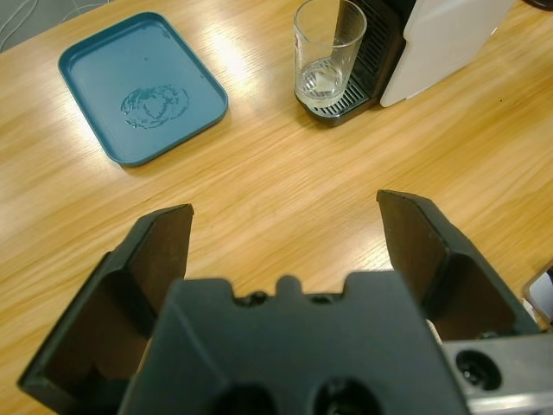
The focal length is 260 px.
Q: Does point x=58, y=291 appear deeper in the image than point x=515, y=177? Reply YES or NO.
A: NO.
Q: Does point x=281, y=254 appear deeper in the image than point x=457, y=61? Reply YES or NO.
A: NO.
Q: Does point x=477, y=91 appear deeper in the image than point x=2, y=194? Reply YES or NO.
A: YES.
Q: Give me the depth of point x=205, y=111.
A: 0.347 m.
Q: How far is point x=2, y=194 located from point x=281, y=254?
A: 0.357 m.
